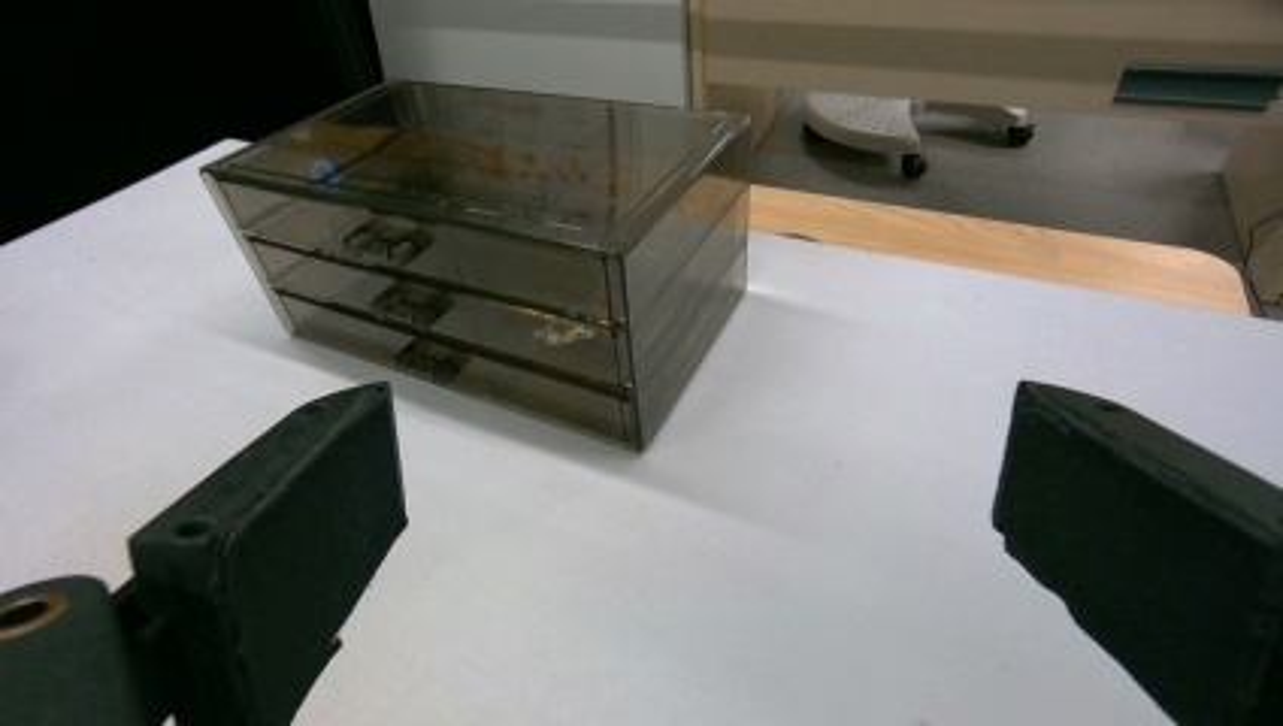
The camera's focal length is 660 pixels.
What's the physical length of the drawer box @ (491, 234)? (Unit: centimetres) 26cm
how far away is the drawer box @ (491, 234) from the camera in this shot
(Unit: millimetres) 247mm
